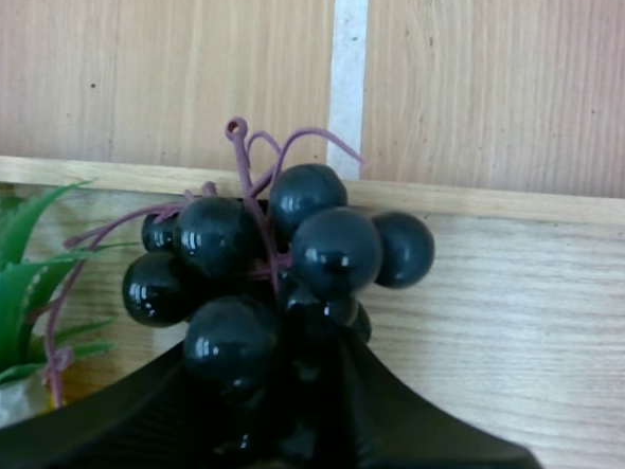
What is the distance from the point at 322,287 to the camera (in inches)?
3.51

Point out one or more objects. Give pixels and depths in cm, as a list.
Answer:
- grapes (299,242): 8.9 cm

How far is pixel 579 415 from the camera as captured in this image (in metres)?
0.138

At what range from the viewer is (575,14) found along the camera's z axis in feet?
0.463

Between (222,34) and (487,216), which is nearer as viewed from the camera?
(487,216)

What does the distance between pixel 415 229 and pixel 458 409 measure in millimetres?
80

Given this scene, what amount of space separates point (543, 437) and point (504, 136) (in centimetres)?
10.6

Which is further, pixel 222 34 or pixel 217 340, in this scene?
pixel 222 34

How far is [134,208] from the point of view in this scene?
14.4 centimetres

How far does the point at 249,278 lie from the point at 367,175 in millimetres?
61

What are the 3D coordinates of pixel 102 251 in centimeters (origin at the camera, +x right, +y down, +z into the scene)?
(-7.3, 0.6, 14.4)

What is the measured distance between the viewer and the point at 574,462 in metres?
0.138

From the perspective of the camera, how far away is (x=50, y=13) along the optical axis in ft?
0.499

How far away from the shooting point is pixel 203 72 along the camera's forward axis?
14.9cm

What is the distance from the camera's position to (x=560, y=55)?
14.2 centimetres

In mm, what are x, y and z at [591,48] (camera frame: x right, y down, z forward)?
(98, -66, 141)

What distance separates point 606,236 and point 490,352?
5.5cm

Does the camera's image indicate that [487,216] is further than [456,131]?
No
